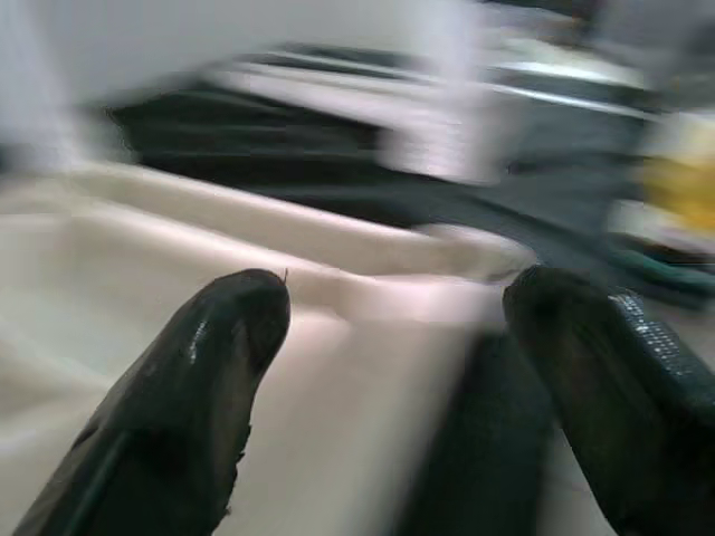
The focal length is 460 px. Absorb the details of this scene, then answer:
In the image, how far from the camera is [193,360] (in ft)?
0.207

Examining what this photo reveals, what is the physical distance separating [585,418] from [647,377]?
0.70 inches

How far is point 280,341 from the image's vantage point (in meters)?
0.099

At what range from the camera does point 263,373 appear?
3.63 inches

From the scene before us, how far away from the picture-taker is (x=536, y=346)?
8.8cm

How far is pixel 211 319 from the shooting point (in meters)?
0.069

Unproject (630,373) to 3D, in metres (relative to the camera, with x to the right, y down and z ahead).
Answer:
(0.038, 0.015, 0.063)

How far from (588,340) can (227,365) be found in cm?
5.6

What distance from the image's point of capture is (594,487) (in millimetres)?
75

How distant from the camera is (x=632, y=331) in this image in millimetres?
64

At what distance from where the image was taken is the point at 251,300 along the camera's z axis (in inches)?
3.21

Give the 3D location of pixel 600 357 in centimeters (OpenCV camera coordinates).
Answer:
(3.6, 1.3, 6.8)

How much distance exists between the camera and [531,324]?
88 mm

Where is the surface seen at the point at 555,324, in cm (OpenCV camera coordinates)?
(3.4, 1.0, 7.8)
